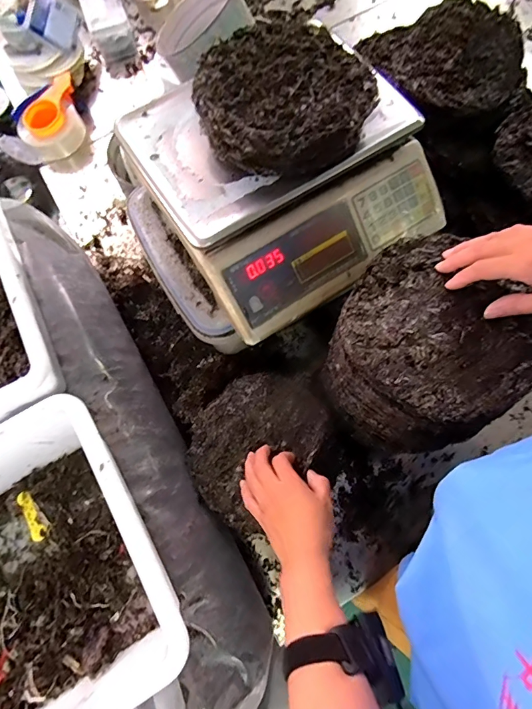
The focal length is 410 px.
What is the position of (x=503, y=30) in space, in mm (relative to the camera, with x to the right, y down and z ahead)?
(370, -505, 638)

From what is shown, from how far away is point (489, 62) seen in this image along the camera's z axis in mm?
634

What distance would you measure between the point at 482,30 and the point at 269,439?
2.321 feet

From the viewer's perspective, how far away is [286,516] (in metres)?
0.451

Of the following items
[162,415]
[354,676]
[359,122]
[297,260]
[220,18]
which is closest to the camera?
[354,676]

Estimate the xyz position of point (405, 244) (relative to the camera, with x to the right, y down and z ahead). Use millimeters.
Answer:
(151, -119, 441)

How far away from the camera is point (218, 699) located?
0.428m

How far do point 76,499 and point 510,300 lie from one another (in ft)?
1.674

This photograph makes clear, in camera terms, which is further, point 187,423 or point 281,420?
point 187,423

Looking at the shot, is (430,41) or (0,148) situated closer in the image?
(430,41)

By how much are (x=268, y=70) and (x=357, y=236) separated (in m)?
0.215

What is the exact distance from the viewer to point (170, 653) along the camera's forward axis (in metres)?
0.345

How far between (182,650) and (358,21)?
3.967 ft

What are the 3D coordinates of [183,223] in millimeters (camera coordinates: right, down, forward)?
(-95, -151, 470)

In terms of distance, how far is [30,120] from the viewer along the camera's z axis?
32.23 inches

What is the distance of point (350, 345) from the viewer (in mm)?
403

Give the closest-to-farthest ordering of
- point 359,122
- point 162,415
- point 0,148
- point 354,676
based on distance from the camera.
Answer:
point 354,676
point 359,122
point 162,415
point 0,148

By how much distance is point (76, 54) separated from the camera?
0.873 metres

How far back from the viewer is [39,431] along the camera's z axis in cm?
43.4

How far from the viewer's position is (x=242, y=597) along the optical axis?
0.500m

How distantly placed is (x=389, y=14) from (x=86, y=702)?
4.308 feet

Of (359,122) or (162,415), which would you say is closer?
(359,122)

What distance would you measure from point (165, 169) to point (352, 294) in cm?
26.4
